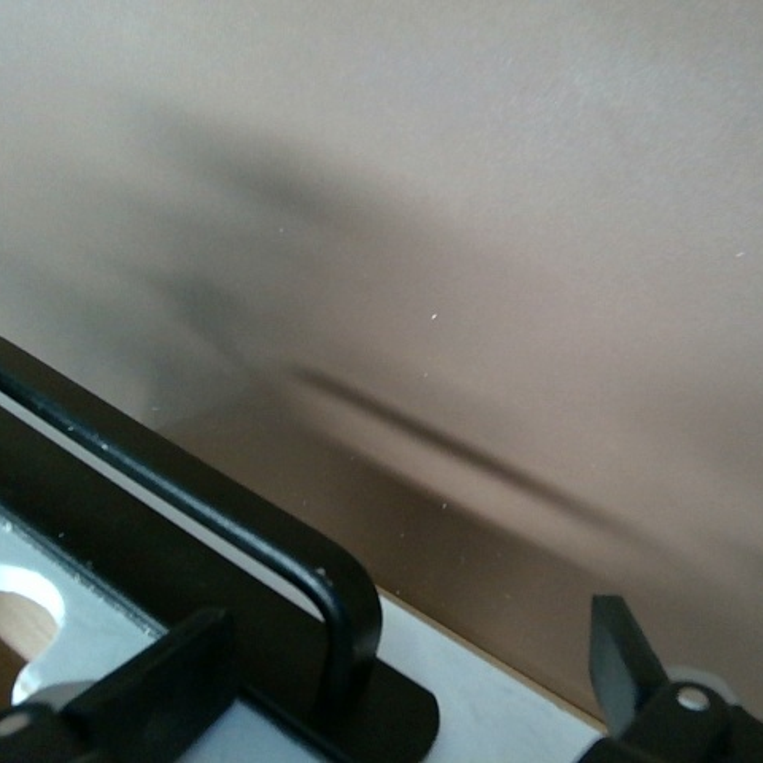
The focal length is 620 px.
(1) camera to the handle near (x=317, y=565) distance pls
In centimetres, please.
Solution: Roughly 14.9 centimetres.
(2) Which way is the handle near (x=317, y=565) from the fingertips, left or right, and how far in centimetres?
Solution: Left 2.3 centimetres.
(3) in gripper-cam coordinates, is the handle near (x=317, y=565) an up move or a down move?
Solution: Up.
